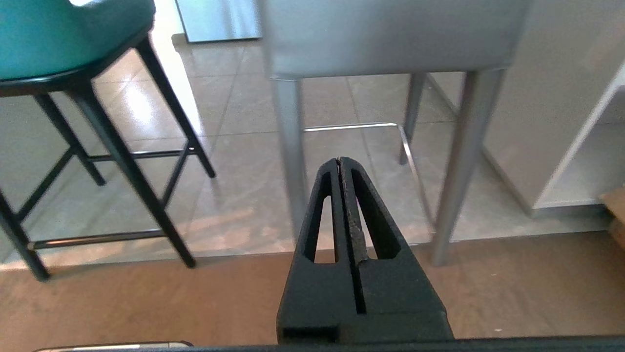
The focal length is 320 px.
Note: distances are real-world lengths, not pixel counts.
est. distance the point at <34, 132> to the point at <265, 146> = 839 mm
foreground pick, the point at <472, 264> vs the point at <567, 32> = The point at <567, 32>
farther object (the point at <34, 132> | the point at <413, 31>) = The point at <34, 132>
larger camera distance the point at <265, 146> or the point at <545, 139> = The point at <265, 146>
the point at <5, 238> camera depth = 911 mm
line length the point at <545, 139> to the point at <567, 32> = 238 mm
